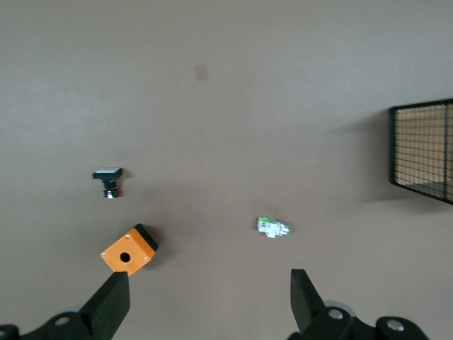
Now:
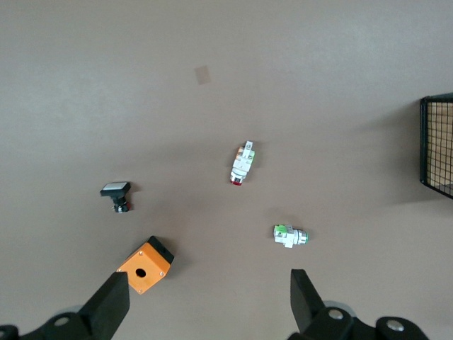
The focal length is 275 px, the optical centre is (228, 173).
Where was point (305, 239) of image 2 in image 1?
[287, 230]
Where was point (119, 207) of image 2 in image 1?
[109, 192]
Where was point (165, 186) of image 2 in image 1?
[157, 174]
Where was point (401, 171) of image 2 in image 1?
[373, 171]
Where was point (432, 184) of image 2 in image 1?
[400, 183]
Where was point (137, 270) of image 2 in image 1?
[122, 255]
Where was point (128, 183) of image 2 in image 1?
[120, 169]
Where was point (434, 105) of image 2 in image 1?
[400, 112]
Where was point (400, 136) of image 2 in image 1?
[372, 139]
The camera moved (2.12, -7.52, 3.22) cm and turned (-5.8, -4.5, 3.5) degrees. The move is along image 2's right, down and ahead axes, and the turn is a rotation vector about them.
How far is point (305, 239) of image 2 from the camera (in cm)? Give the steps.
In image 1: (287, 230)
Lens distortion: small
Without the rotation = (287, 230) rotated by (5.8, 4.5, -3.5) degrees = (312, 198)
Disparity in y = 198 - 239 = -41 px
Pixels from centre = 198 - 173 = 25 px
Depth = (focal length × move down - pixels from centre × move ahead) / disparity = (275 × (-7.52) - 25 × 3.22) / (-41) = (-2068 - 80.5) / (-41) = -2148.5 / (-41) = 52.4 cm
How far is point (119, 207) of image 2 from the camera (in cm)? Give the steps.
In image 1: (109, 192)
Lens distortion: small
Without the rotation = (109, 192) rotated by (5.8, 4.5, -3.5) degrees = (135, 170)
Disparity in y = 170 - 207 = -37 px
Pixels from centre = 170 - 173 = -3 px
Depth = (focal length × move down - pixels from centre × move ahead) / disparity = (275 × (-7.52) - (-3) × 3.22) / (-37) = (-2068 - (-9.66)) / (-37) = -2058.34 / (-37) = 55.6 cm
